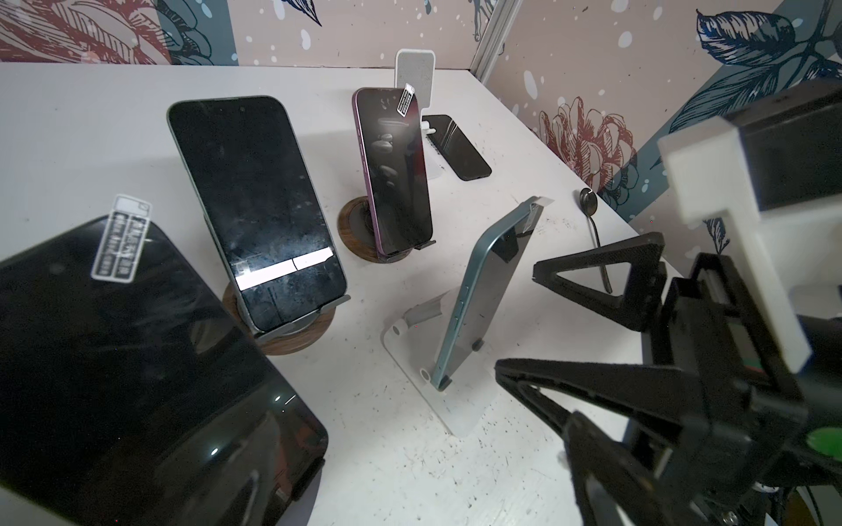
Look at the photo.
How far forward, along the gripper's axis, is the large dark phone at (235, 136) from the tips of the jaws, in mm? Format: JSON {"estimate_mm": 148}
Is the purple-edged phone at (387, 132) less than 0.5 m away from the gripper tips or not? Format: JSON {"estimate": true}
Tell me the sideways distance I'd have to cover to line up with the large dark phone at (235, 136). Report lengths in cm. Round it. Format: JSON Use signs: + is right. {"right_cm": -12}
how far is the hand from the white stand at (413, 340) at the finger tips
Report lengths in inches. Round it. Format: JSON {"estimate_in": 8}
